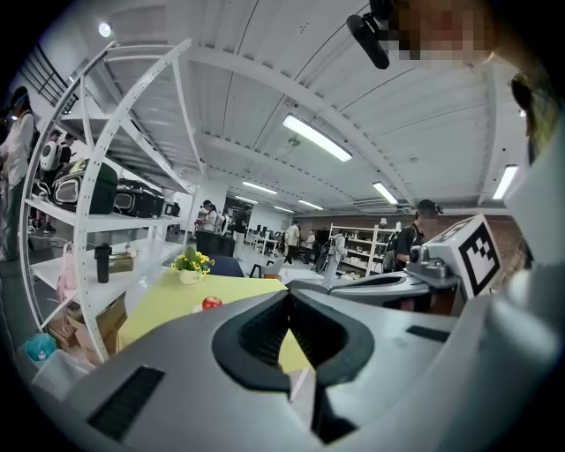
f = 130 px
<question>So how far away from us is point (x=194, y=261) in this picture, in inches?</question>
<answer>23.7 in</answer>
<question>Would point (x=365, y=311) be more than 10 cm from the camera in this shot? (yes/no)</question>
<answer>no</answer>
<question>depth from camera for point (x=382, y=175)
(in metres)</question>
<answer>2.561 m</answer>
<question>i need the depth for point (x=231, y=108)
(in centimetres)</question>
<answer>166.6 cm</answer>
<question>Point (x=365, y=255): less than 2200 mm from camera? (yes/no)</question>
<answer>no</answer>
